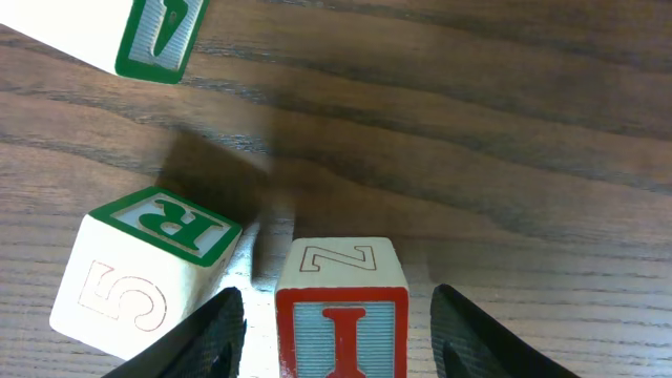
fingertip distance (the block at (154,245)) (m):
0.049
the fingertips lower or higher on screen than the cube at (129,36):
lower
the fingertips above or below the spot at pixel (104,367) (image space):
above
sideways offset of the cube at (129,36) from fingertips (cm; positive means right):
-4.0
